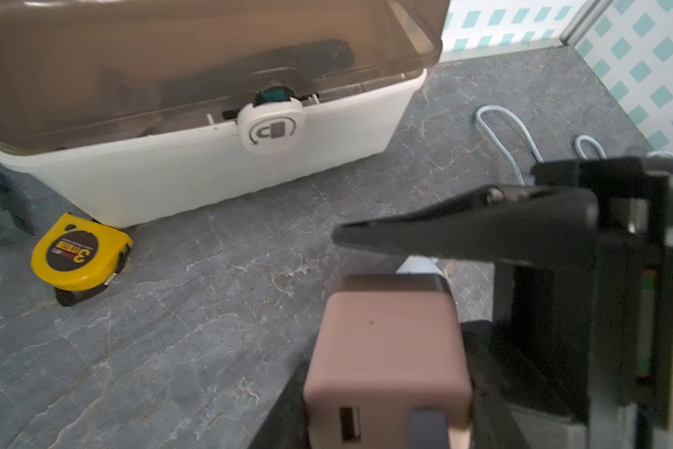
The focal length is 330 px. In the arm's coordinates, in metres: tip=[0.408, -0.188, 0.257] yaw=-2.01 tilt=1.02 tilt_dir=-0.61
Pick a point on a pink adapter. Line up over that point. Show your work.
Pink adapter: pixel (388, 359)
Going straight down, the gripper lands at: (315, 395)
Offset right in the image ~ -0.005 m (measured in the arm's xy plane; from this camera angle, the point appears right of the landing spot)
Offset up in the image ~ 0.003 m
Image right, in the arm's axes = (cos(yaw), sin(yaw)) = (cos(-2.01), sin(-2.01)) = (-0.425, -0.905)
Image up, in the arm's axes = (-sin(yaw), cos(yaw)) = (0.905, -0.425)
Move = offset right * image right + offset up * image up = -0.005 * (-0.425, -0.905) + 0.003 * (0.905, -0.425) = (0.005, 0.003) m
Goal = tip + move = (0.408, -0.188) + (0.005, 0.003) = (0.413, -0.185) m
Length of the move = sqrt(0.005**2 + 0.003**2) = 0.006 m
Lined up before moving (within 0.02 m)? 0.006 < 0.02, so yes
